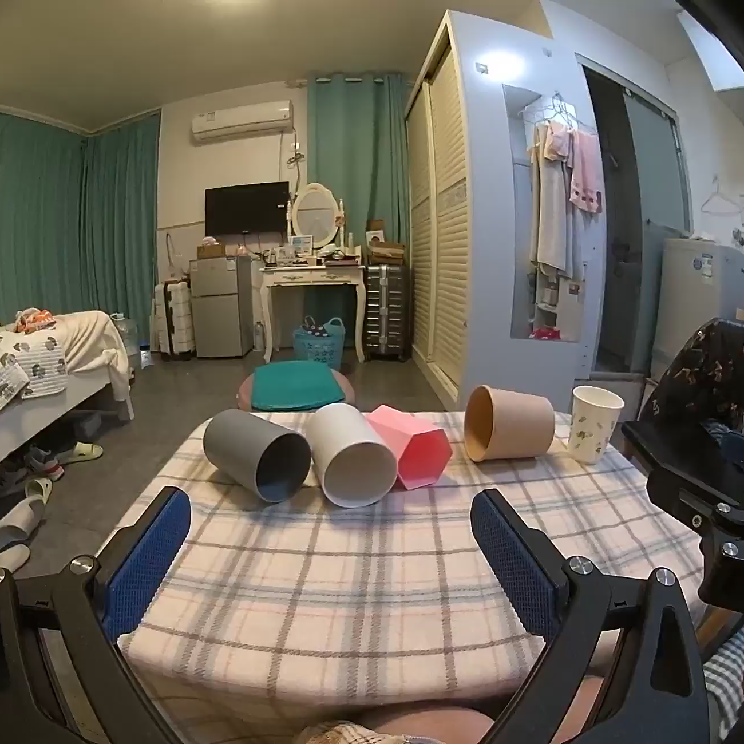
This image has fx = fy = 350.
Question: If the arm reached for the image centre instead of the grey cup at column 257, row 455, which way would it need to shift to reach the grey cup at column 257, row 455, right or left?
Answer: Left

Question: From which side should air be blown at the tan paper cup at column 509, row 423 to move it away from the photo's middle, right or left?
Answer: Left

